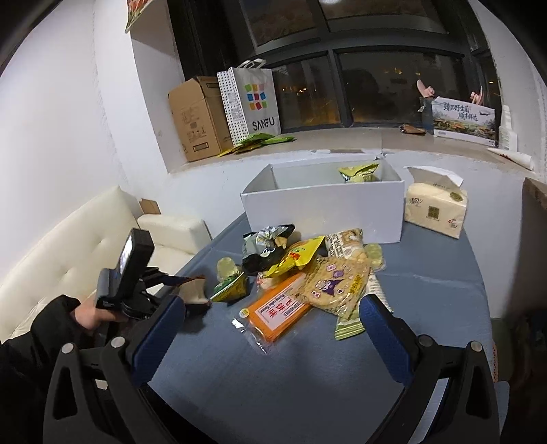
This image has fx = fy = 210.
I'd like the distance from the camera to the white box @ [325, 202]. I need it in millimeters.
331mm.
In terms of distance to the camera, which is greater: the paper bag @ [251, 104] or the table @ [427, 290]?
The paper bag, by depth.
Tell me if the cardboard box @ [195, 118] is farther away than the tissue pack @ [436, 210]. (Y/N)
Y
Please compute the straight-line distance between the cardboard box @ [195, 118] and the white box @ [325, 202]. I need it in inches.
My estimate is 31.3in.
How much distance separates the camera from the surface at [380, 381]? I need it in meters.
Its depth is about 0.162m.
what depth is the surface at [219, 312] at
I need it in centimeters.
The depth is 30.3cm.
